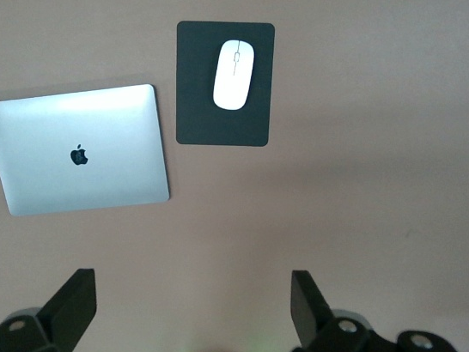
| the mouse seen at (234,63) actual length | 11.5 cm |
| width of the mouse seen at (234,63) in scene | 5.6 cm |
